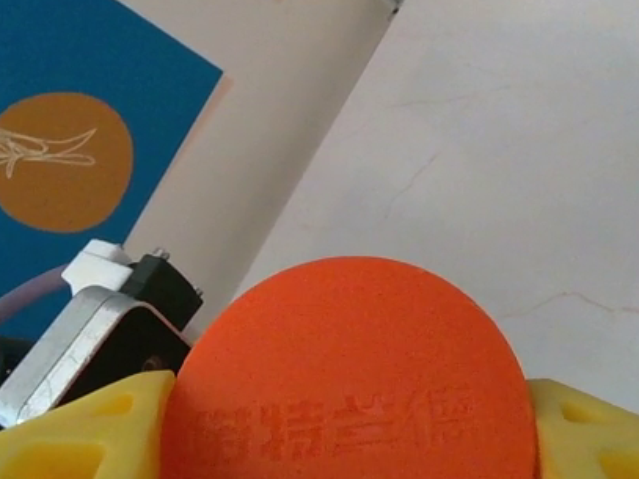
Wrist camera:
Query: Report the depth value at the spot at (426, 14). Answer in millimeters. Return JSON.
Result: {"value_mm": 710}
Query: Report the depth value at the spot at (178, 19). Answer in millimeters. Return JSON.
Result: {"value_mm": 710}
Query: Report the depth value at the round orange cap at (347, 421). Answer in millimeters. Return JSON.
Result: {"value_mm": 76}
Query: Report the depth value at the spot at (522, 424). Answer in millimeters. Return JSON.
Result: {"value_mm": 76}
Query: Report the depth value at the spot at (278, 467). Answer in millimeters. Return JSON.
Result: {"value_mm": 75}
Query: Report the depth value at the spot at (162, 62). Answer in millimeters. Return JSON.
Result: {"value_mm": 717}
